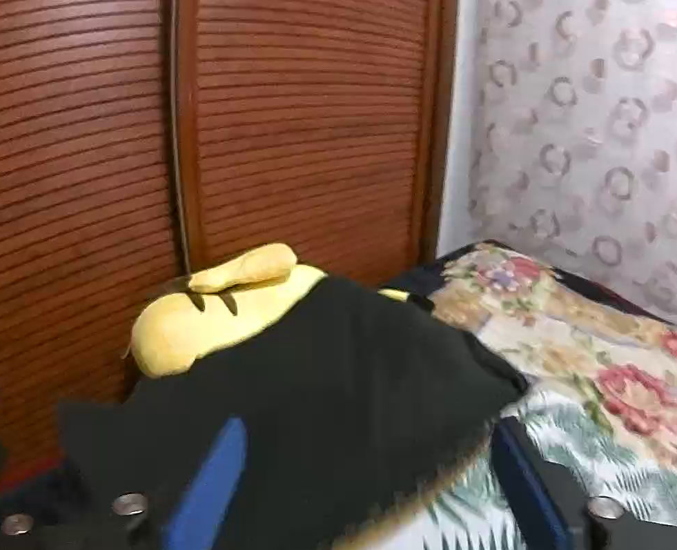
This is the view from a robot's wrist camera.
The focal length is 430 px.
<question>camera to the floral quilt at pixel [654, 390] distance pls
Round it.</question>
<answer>76cm, roughly.</answer>
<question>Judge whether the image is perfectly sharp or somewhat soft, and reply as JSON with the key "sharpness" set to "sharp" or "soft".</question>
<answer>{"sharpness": "soft"}</answer>
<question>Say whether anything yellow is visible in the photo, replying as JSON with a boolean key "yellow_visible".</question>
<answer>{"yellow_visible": true}</answer>
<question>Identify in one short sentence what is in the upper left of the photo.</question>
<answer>It is a set of reddish-brown wooden doors with horizontal slats.</answer>
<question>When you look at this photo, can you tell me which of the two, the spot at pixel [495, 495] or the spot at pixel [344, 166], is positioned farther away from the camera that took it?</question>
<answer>The spot at pixel [344, 166], by depth.</answer>
